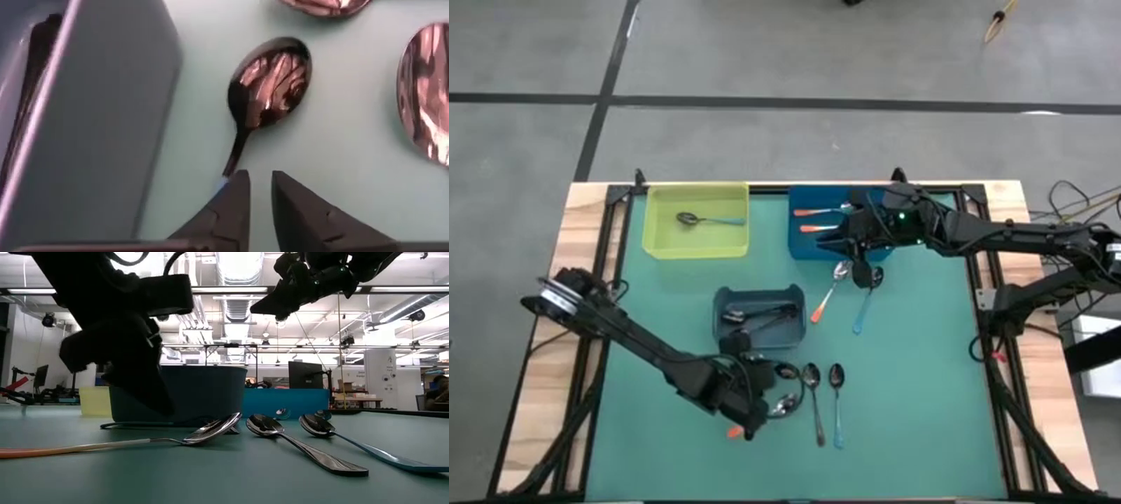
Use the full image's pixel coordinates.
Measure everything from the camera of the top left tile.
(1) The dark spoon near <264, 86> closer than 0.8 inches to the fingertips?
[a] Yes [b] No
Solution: b
